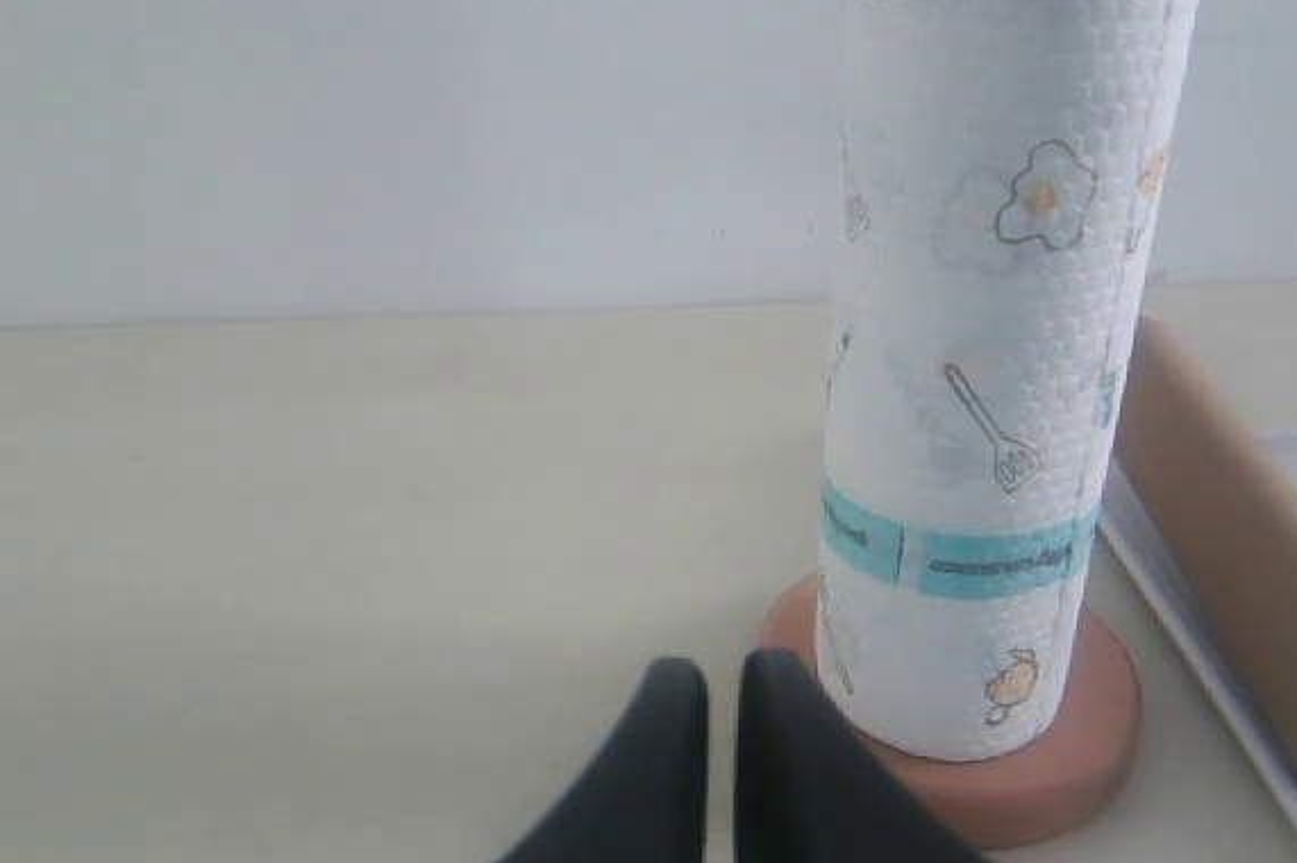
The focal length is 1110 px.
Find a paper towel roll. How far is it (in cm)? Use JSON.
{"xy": [1011, 116], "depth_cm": 22.3}
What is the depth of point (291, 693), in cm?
39.5
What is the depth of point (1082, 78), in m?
0.22
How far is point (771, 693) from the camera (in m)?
0.11
